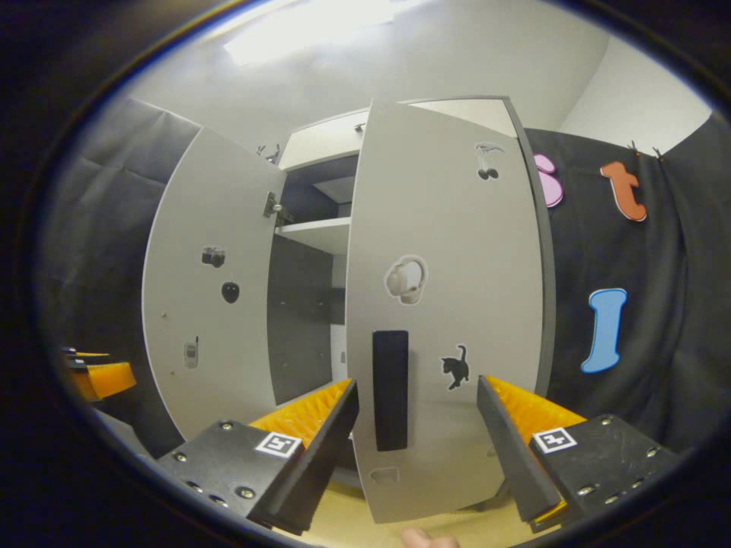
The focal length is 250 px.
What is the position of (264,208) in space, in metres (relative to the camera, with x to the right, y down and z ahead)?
(-0.209, -0.148, 0.454)

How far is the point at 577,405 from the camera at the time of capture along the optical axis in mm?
506

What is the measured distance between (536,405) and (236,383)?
443 mm

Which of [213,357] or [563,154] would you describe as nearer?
[213,357]

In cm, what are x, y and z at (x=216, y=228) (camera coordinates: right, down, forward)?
(-25.0, -8.3, 34.7)

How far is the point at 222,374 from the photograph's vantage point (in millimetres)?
332

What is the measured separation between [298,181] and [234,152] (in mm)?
217

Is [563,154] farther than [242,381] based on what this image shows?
Yes

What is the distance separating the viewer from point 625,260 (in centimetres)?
45.5

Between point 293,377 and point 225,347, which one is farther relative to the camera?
point 293,377

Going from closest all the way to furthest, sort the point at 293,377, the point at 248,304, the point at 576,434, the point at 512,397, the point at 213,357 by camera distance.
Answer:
the point at 576,434 → the point at 512,397 → the point at 213,357 → the point at 248,304 → the point at 293,377

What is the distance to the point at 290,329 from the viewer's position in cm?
54.7

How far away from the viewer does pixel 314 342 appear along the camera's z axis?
25.19 inches

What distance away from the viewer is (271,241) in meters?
0.482

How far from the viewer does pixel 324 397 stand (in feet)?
0.409

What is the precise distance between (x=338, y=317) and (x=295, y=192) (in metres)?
0.424

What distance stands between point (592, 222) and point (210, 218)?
98.6 centimetres

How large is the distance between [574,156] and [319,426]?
102.9 cm

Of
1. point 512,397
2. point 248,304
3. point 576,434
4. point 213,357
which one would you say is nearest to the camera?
point 576,434

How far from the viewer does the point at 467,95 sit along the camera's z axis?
1.259 feet

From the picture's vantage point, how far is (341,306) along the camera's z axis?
741 millimetres

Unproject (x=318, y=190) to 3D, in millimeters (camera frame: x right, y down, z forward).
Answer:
(-139, -262, 647)

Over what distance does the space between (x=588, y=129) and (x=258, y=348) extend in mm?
2061
